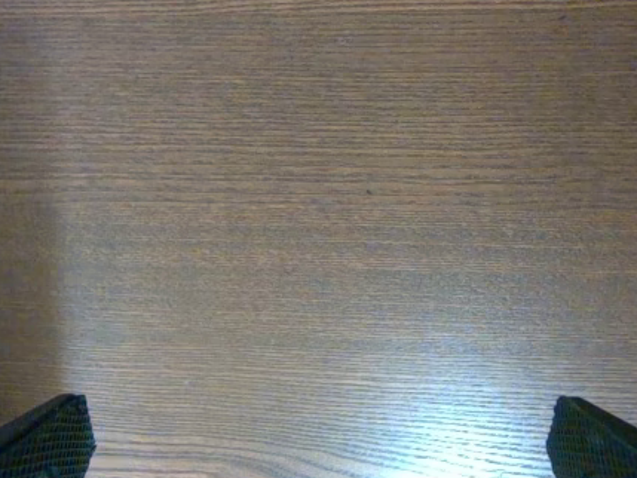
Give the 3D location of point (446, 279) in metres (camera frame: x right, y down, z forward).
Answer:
(0.072, 0.023, 0.273)

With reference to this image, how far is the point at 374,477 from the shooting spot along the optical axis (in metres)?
0.290

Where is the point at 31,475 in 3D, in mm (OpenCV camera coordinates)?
(-46, 38, 76)

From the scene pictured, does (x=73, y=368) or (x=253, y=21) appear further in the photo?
(x=73, y=368)

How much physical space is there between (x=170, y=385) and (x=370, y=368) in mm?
121

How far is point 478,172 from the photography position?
0.265 metres

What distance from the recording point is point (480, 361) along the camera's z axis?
278mm

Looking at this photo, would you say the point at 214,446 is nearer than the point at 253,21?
No

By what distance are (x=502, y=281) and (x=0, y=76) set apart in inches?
12.17

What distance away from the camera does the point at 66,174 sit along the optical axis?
10.94 inches

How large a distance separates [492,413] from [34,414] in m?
0.261

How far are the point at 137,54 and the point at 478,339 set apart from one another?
0.825ft

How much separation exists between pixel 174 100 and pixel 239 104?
0.122ft

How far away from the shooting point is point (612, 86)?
0.840 ft

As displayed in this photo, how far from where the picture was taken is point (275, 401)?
287mm

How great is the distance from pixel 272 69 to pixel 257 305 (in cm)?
13.3

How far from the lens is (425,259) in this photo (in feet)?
0.894

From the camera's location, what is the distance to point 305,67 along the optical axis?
0.264 meters

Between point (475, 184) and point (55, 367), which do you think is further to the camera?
point (55, 367)

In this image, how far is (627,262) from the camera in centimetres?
26.7

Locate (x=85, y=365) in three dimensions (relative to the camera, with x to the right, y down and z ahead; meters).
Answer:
(-0.143, 0.078, 0.291)
